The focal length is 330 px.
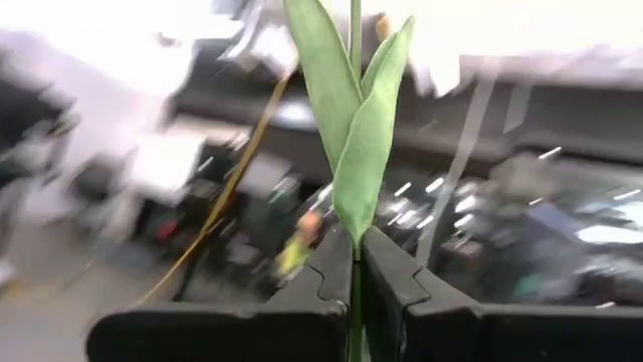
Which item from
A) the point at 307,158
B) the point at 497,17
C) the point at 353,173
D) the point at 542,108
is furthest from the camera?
the point at 307,158

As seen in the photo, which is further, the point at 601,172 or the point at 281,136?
the point at 281,136

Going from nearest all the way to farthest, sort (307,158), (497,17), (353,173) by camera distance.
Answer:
(353,173)
(497,17)
(307,158)

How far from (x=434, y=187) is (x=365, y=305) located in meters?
3.19

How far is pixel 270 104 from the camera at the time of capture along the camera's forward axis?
150.04 inches

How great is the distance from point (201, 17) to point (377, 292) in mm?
4187

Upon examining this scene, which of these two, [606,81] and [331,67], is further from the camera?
[606,81]

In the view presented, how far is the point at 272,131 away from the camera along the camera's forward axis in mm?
3856

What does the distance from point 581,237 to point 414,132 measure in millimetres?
1644

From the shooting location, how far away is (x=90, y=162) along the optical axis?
373.4 centimetres

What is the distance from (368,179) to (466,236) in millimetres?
3121

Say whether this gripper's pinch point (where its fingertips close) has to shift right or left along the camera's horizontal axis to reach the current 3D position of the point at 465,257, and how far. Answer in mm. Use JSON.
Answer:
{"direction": "right", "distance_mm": 1243}

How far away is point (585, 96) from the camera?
265.2cm

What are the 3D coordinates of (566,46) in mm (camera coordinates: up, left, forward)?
(1024, -1804, 2400)

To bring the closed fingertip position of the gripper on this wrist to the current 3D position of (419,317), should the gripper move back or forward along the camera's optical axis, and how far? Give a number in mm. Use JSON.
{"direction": "back", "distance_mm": 57}

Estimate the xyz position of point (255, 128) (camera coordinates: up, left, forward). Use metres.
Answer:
(0.657, 0.811, 3.834)

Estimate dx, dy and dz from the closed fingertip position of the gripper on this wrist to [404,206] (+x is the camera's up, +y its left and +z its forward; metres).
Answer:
(-0.201, -0.768, 3.060)

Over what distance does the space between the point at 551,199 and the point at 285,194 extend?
253.0 centimetres

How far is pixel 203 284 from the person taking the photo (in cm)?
344.6

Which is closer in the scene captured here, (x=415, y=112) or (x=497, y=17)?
(x=497, y=17)

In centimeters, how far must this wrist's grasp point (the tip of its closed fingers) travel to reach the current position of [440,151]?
313.9

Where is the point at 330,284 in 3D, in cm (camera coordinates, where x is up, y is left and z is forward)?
(-2.0, -0.1, 6.6)

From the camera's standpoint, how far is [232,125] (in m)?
3.94

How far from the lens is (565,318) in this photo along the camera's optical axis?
0.04 metres

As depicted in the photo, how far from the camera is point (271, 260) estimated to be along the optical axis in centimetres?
292.1

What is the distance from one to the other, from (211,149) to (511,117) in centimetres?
319.8

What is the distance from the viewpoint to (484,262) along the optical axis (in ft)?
9.25
